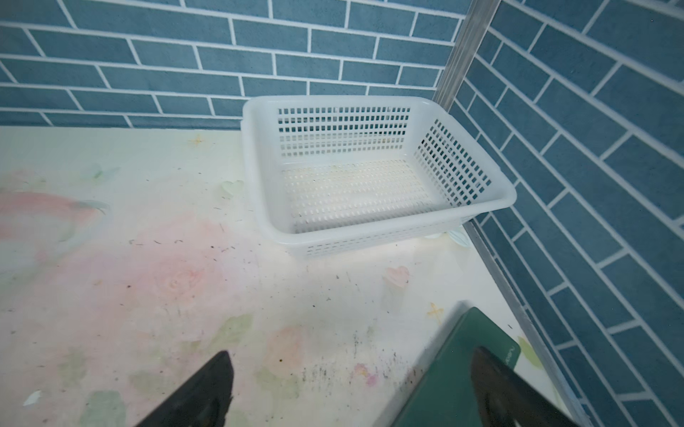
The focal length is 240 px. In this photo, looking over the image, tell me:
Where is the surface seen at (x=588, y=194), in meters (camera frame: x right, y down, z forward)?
(0.323, -0.033, 0.319)

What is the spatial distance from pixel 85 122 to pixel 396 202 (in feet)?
1.980

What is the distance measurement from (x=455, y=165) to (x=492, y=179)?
0.075 m

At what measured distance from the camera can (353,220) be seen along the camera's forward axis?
0.390 metres

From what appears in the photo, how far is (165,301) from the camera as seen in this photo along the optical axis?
0.921 ft

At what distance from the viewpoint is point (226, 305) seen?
0.289 meters

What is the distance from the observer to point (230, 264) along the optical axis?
0.320 meters

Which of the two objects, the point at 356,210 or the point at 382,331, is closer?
the point at 382,331

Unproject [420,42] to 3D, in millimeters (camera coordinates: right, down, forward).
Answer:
(140, -311, 450)

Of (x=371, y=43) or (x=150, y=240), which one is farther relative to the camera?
(x=371, y=43)

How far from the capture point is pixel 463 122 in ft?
1.679

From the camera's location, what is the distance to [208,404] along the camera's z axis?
0.077 meters

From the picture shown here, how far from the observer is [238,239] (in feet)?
1.128

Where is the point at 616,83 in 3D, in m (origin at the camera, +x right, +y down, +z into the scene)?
(0.325, -0.155, 0.289)

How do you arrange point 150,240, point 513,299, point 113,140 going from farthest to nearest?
point 113,140, point 513,299, point 150,240

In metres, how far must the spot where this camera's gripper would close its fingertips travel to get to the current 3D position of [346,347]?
0.210

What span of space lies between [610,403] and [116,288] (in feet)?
2.027

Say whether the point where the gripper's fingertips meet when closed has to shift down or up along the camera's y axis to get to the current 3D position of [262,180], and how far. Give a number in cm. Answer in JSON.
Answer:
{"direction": "up", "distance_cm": 9.3}

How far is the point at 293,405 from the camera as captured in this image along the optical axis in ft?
0.800

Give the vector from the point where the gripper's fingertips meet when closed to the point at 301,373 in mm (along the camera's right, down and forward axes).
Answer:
(-47, 106, 167)

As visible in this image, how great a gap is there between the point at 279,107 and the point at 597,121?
0.437 meters

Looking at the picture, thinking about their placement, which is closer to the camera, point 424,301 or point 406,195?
point 424,301

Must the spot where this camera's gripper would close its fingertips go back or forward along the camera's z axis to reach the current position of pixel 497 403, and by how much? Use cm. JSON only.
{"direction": "back", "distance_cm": 1.9}

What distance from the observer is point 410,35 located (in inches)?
17.24

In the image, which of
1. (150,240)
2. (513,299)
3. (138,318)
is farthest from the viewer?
(513,299)

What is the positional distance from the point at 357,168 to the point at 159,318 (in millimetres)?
364

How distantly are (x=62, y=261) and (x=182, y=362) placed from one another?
19.7 centimetres
